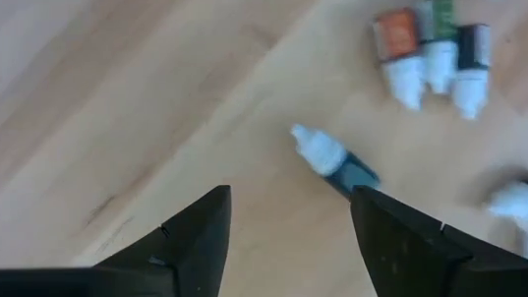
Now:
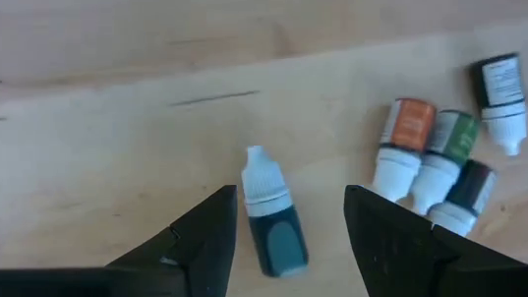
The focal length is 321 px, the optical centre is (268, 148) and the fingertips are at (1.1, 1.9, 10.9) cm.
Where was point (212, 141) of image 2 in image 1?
[265, 142]
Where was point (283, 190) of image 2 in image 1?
[334, 145]
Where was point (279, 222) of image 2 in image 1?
[345, 167]
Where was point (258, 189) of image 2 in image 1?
[317, 156]
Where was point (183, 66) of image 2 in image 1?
[209, 103]
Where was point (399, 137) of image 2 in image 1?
[393, 50]
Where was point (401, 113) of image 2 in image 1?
[385, 32]
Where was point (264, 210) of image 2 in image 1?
[330, 168]
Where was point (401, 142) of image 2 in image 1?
[396, 53]
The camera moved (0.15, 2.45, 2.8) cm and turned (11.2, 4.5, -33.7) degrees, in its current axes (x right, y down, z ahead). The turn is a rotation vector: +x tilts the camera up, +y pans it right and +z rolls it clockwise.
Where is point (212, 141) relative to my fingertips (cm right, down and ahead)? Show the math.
In image 1: (265, 142)
Lens distortion: small
Without the rotation = (265, 142) rotated by (-11.2, -4.5, 33.7) degrees = (227, 194)
Disparity in y = 194 - 141 = 53 px
Pixels from centre = 194 - 148 = 46 px
Depth = (focal length · move down - pixels from centre · move ahead) / disparity = (321 · 2.45 - 46 · 2.8) / 53 = (786.45 - 128.8) / 53 = 657.65 / 53 = 12.4 cm
Right of the camera = (x - centre x) · depth / focal length = (212 - 268) · 12.4 / 321 = -2.2 cm
Down from the camera = (y - centre y) · depth / focal length = (141 - 148) · 12.4 / 321 = -0.3 cm
Offset = (right, down, depth) - fingertips = (-2.2, -0.3, 12.4) - (1.1, 1.9, 10.9) = (-3.3, -2.2, 1.5) cm
Between the fingers? no
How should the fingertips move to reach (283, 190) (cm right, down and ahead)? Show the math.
In image 1: (334, 145)
Lens distortion: small
Without the rotation = (334, 145) rotated by (-11.2, -4.5, 33.7) degrees = (283, 235)
Disparity in y = 235 - 190 = 45 px
Pixels from centre = 235 - 148 = 87 px
Depth = (focal length · move down - pixels from centre · move ahead) / disparity = (321 · 2.45 - 87 · 2.8) / 45 = (786.45 - 243.6) / 45 = 542.85 / 45 = 12.1 cm
Right of the camera = (x - centre x) · depth / focal length = (283 - 268) · 12.1 / 321 = 0.6 cm
Down from the camera = (y - centre y) · depth / focal length = (190 - 148) · 12.1 / 321 = 1.6 cm
Offset = (right, down, depth) - fingertips = (0.6, 1.6, 12.1) - (1.1, 1.9, 10.9) = (-0.5, -0.3, 1.2) cm
Between the fingers? maybe
